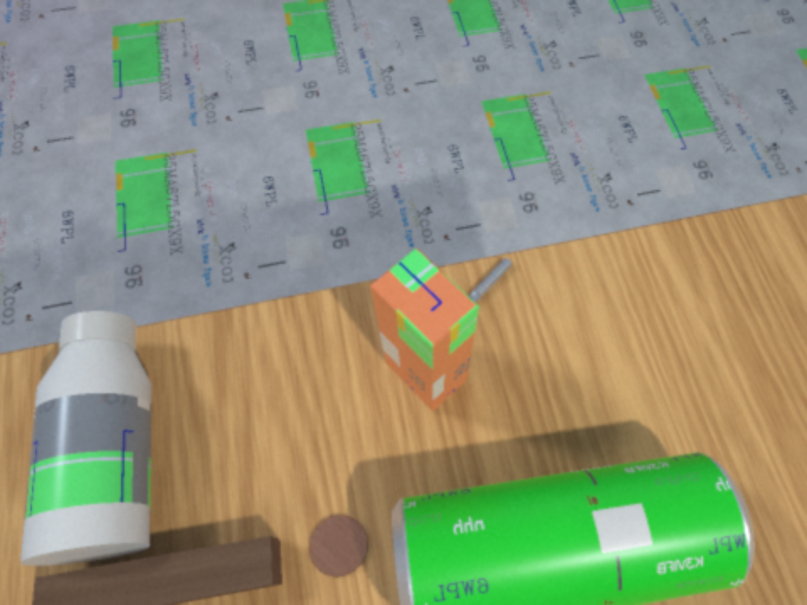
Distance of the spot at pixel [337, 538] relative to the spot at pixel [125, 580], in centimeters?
About 8.3 cm.
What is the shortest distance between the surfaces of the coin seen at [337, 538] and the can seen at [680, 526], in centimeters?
About 1.4 cm.
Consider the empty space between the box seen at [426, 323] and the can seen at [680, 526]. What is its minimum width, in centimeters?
About 4.1 cm.
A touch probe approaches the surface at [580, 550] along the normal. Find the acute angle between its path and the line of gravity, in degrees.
About 10°.
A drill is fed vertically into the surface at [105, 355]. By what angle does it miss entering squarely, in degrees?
About 41°.
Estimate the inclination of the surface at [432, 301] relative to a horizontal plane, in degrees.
About 0°.
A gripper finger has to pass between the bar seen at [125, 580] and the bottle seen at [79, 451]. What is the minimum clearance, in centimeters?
About 0.4 cm.
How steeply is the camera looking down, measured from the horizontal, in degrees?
About 65°.
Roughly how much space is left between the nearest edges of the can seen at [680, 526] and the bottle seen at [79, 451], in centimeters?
About 9.9 cm.
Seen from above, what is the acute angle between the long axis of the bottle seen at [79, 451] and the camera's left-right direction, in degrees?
About 81°.
